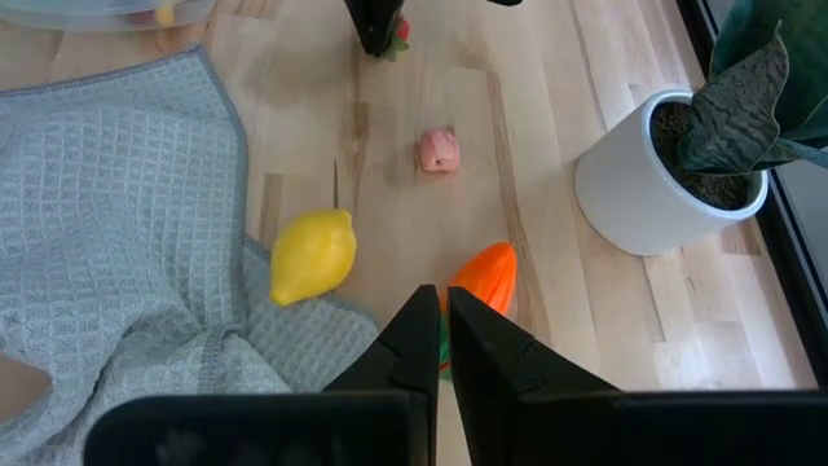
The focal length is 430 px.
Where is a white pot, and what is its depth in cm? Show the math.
Pixel: (644, 214)
Opposite edges: (616, 127), (708, 232)
Apparent size = √((708 − 616)² + (232 − 127)²) = 140 px
True size ≈ 8.9 cm
Depth = focal length × true size / apparent size = 430 × 8.9 / 140 = 27.3 cm
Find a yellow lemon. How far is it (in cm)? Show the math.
Pixel: (315, 246)
Opposite edges: (272, 257), (355, 257)
Apparent size = 355 − 272 = 83 px
True size ≈ 4.4 cm
Depth = focal length × true size / apparent size = 430 × 4.4 / 83 = 22.8 cm
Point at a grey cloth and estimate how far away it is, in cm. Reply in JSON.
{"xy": [139, 315], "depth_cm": 17.2}
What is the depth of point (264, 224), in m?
0.26
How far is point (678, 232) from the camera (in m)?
0.28
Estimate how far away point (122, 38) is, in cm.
27.6
